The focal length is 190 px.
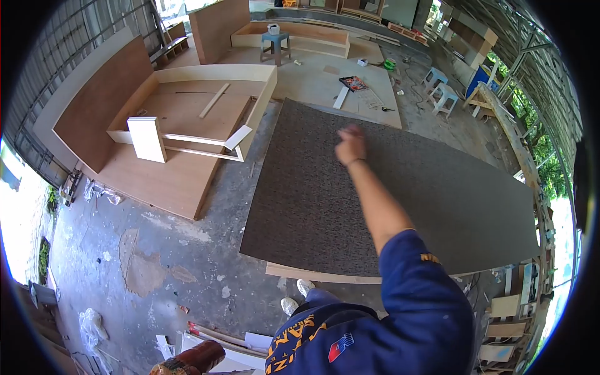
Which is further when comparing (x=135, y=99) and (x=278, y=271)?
(x=135, y=99)

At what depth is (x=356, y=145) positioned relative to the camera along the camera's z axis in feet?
1.73

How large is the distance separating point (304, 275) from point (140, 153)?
2.06 metres

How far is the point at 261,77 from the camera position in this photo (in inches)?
74.50

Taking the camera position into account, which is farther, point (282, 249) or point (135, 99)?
point (135, 99)

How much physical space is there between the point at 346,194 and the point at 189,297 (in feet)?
4.78

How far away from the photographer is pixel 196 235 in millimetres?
1401

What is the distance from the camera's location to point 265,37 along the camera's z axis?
2.09 meters

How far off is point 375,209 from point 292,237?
18.7cm

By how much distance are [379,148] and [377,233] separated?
334 mm

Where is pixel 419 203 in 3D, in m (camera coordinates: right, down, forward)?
(0.385, 0.058, 0.504)

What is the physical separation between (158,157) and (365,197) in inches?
74.77

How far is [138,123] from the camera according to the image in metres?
1.30

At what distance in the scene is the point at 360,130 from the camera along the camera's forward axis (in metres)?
0.60

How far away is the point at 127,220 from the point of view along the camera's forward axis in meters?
1.39

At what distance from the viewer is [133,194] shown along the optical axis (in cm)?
152.2

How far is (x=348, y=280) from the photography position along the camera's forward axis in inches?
15.97

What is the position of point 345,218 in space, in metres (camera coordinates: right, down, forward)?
(0.127, 0.083, 0.467)

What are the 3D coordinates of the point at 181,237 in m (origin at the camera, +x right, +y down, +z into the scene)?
(-0.947, 0.439, 1.374)

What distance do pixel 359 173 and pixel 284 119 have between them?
10.85 inches
